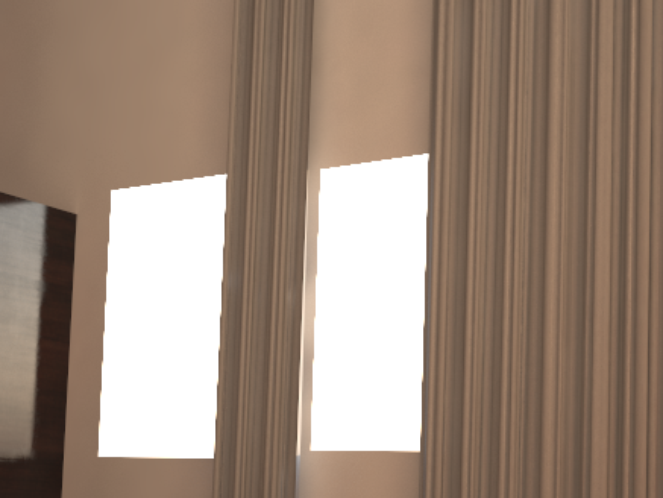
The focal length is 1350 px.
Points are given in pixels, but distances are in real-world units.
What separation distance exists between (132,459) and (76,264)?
0.91m

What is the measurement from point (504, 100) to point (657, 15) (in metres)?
0.56

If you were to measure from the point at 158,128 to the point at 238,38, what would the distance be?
53 cm

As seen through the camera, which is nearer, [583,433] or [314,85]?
[583,433]

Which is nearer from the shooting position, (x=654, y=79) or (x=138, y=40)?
(x=654, y=79)

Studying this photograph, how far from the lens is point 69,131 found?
5.91 meters

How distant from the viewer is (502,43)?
4769 mm

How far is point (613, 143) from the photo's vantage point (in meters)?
4.48

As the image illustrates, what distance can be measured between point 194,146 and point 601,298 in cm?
191

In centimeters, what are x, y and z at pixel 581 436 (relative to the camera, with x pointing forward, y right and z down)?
(431, 79, 60)

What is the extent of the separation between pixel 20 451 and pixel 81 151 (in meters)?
1.35

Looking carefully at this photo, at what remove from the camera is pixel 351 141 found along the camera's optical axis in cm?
510

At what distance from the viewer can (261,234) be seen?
5.18 meters

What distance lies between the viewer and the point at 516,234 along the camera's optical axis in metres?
4.55

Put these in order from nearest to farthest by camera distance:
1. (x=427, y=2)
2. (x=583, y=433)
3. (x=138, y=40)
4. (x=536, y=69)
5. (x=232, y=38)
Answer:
(x=583, y=433) → (x=536, y=69) → (x=427, y=2) → (x=232, y=38) → (x=138, y=40)

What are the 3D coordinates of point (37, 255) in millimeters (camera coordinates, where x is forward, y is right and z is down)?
(5569, -1229, 26)

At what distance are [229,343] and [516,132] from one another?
1.36 metres

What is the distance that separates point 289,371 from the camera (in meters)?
5.00

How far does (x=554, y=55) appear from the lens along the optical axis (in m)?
4.59

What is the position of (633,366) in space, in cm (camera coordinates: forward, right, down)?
(428, 94, 37)

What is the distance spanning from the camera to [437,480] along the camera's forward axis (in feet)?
14.9

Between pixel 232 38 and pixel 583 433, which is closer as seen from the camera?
pixel 583 433

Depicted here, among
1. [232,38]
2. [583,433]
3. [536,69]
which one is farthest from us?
[232,38]
